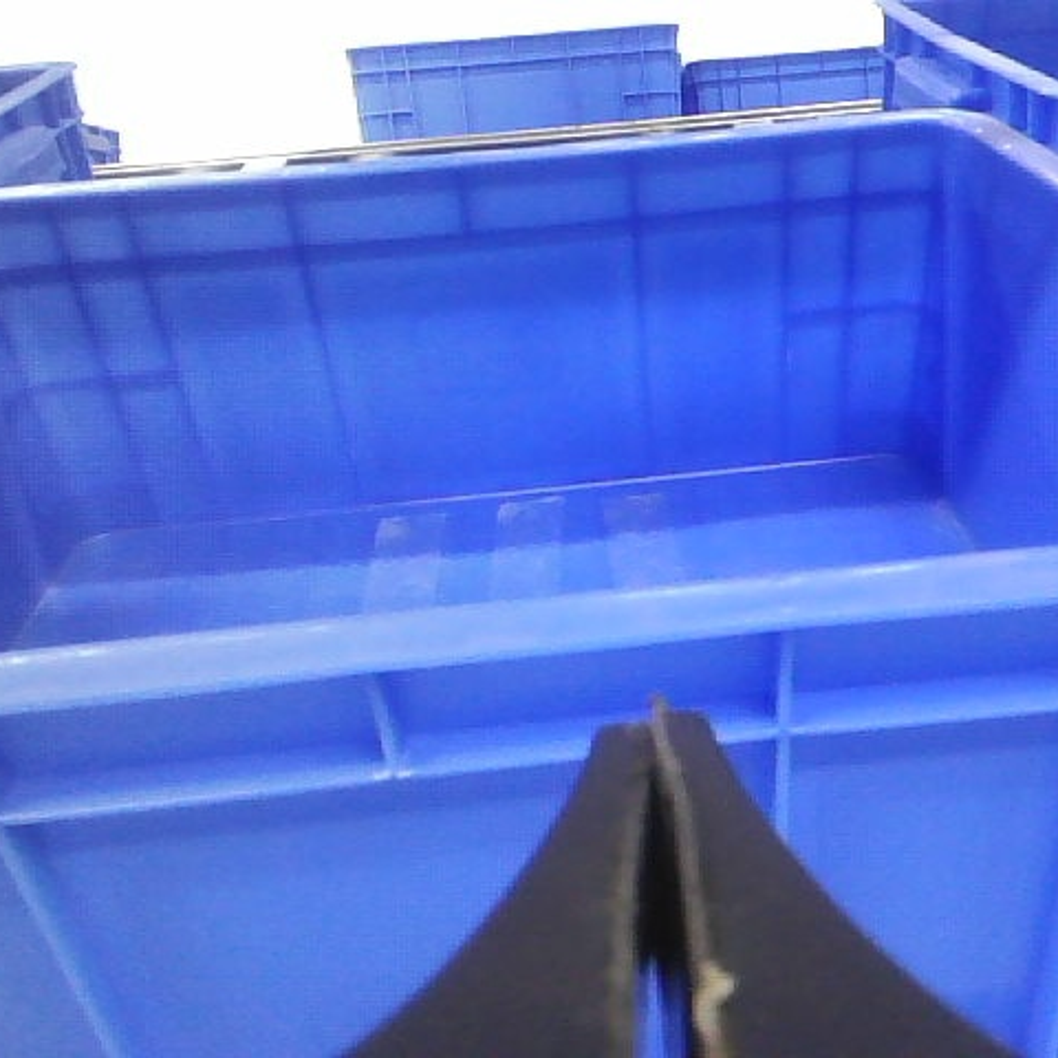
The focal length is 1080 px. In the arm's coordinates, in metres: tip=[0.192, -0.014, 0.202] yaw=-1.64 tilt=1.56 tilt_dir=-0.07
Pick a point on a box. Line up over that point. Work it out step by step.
Box: at (598, 607)
Going straight down, the gripper lands at: (671, 917)
Offset right in the picture ≈ -0.009 m
Offset up in the picture ≈ 0.064 m
Picture right, in the arm's axes = (cos(yaw), sin(yaw)) = (cos(-1.64), sin(-1.64)) = (-0.069, -0.998)
Picture up, in the arm's axes = (-sin(yaw), cos(yaw)) = (0.998, -0.069)
Move = offset right * picture right + offset up * picture up = -0.009 * (-0.069, -0.998) + 0.064 * (0.998, -0.069) = (0.064, 0.005) m
New position = tip + move = (0.192, -0.014) + (0.064, 0.005) = (0.256, -0.009) m
Distance to move = sqrt(0.064^2 + 0.005^2) = 0.064 m
Already lined up (within 0.02 m)? 0.064 >= 0.02, so no
